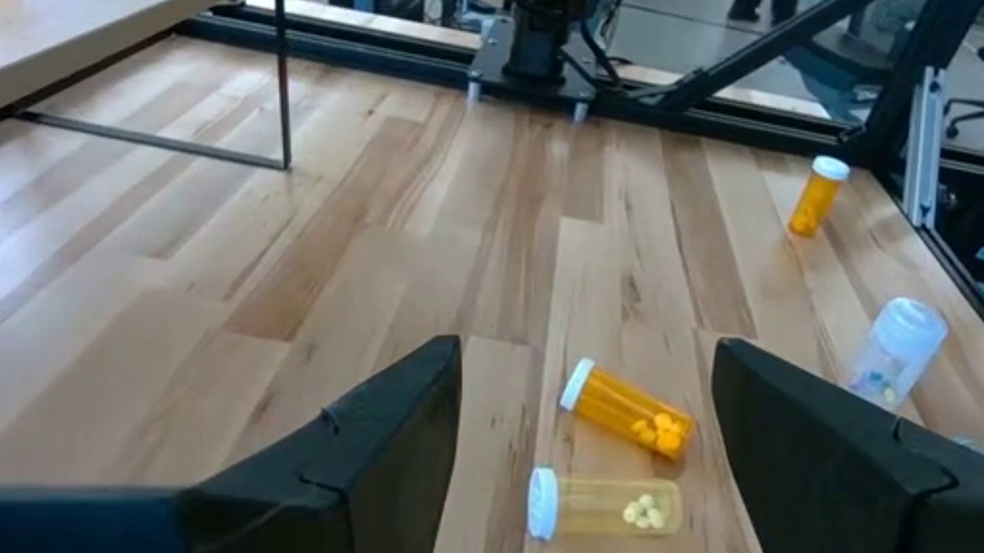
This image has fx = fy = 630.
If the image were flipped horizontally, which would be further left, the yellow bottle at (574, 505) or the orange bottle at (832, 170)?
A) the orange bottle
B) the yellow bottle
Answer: A)
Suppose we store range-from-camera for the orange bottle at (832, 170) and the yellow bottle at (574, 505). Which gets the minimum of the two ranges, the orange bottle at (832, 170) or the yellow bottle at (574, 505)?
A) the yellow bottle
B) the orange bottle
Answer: A)
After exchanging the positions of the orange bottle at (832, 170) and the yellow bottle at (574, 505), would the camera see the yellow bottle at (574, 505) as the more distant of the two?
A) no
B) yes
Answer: B)
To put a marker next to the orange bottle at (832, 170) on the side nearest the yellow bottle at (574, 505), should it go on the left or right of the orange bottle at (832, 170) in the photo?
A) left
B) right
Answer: A)
